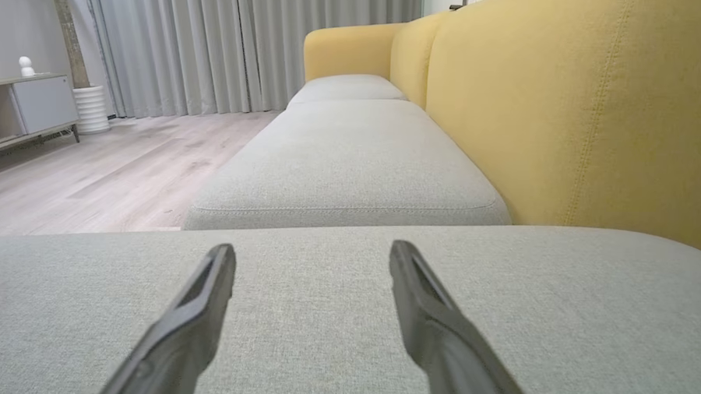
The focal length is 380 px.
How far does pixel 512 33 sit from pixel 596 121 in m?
0.308

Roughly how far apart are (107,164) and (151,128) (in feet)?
3.585

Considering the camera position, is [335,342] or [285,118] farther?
[285,118]

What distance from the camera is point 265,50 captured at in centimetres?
343.3

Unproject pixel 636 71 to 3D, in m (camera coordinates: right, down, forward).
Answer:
(0.350, -0.154, 0.512)

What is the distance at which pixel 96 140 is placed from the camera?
2654 mm

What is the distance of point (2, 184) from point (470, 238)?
234.1cm

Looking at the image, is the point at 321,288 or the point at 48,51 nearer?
the point at 321,288

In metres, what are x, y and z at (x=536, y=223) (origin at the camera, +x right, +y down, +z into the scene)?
(0.297, 0.045, 0.650)

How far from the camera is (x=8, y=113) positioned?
2.106m

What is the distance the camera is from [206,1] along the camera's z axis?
10.777 ft

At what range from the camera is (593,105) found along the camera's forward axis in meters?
0.545

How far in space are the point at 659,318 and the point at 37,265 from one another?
0.560m

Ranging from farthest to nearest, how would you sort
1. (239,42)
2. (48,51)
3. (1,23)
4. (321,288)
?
(239,42), (48,51), (1,23), (321,288)

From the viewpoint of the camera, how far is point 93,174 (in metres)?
1.917

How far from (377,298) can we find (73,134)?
3.441m

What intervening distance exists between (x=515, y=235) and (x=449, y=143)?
49.9 centimetres

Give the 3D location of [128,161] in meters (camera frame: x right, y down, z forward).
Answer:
(-1.279, -0.209, 2.108)

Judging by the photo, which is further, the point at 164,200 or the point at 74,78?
the point at 74,78

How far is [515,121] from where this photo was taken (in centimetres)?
72.8

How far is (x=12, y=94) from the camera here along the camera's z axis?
81.46 inches

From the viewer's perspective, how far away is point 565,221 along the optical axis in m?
0.602

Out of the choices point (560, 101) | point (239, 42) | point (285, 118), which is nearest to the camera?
point (560, 101)
